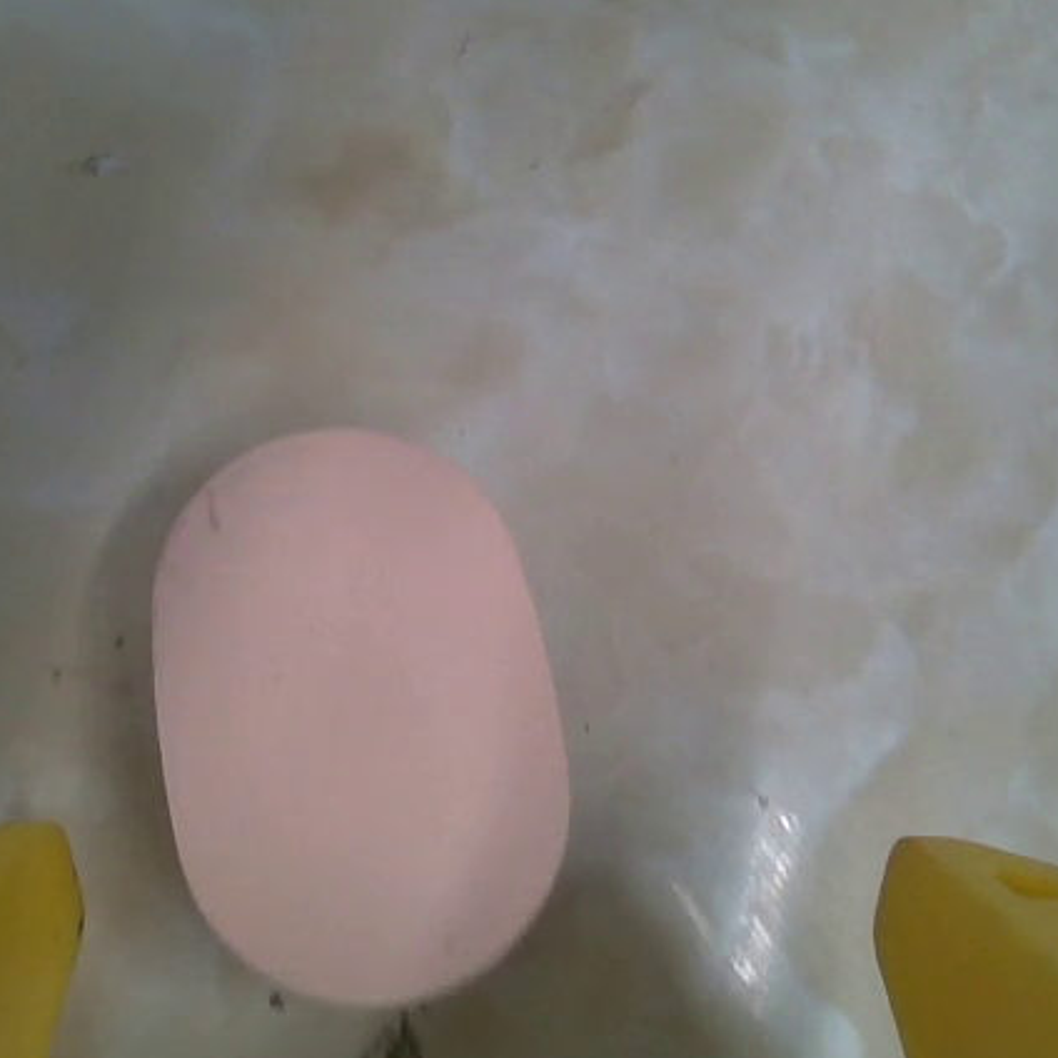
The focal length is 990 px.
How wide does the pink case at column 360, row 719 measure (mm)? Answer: 39 millimeters
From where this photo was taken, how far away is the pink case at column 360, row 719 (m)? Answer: 0.097 meters
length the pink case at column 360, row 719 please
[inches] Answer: 2.3 inches
